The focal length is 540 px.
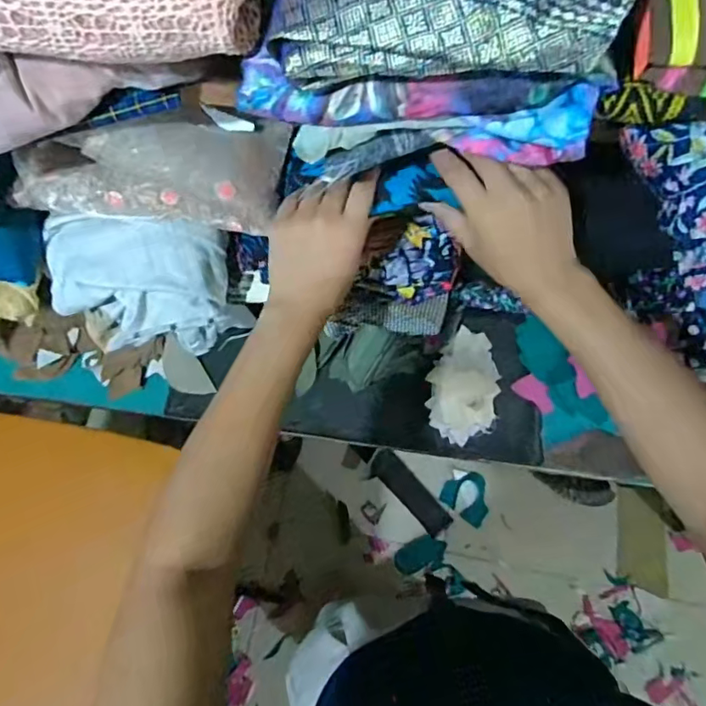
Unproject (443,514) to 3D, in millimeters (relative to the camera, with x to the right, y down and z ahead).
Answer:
(225, 403, 1356)

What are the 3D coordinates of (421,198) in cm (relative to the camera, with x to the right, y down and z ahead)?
(5.2, -11.7, 41.5)

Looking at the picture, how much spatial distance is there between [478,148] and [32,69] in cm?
29.0

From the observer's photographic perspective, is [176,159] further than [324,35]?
Yes

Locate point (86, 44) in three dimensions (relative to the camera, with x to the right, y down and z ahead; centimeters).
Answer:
(-14.6, -16.8, 29.7)

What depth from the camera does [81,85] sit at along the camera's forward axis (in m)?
0.356

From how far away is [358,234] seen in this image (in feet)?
1.347

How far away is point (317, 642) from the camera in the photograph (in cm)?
60.6

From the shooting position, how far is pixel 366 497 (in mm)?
1365

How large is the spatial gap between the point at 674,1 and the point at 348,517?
1256 mm

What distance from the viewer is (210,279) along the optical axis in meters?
0.540

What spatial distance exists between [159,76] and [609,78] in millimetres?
275

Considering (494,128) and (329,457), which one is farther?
(329,457)

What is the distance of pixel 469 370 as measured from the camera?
792mm

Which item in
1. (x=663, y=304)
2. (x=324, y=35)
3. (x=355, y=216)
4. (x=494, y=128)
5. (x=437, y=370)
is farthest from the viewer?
(x=437, y=370)

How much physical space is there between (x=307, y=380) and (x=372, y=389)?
0.095 m

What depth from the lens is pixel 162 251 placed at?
1.687 ft

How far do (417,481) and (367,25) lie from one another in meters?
1.218

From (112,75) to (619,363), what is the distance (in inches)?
15.29

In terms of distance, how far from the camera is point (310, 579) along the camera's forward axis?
1.333 metres

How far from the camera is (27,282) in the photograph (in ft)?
1.731

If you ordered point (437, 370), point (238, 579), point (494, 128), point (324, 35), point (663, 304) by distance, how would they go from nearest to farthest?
1. point (324, 35)
2. point (494, 128)
3. point (663, 304)
4. point (437, 370)
5. point (238, 579)
